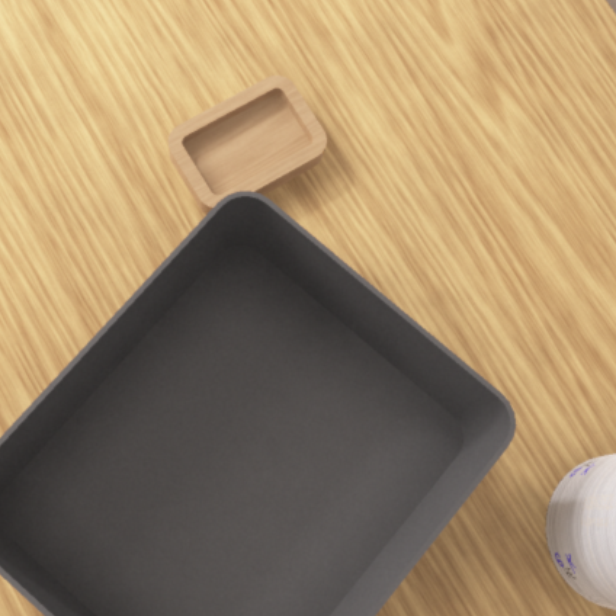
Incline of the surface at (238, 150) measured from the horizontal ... 0°
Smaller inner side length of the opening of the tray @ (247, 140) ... 0.036 metres
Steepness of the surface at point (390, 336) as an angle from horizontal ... 90°
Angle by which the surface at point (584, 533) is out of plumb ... 0°
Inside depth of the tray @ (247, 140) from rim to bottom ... 0.008 metres
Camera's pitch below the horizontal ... 76°
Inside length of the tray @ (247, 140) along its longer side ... 0.060 metres
